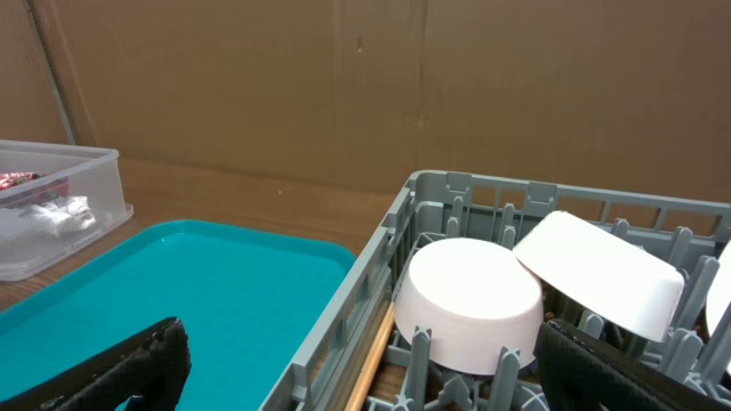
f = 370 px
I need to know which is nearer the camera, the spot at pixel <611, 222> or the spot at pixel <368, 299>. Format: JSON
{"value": "spot at pixel <368, 299>"}
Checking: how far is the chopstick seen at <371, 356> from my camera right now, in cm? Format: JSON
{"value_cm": 28.4}
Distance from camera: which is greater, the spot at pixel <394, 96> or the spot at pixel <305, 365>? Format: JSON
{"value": "spot at pixel <394, 96>"}
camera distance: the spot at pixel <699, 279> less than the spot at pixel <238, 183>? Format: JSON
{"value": true}
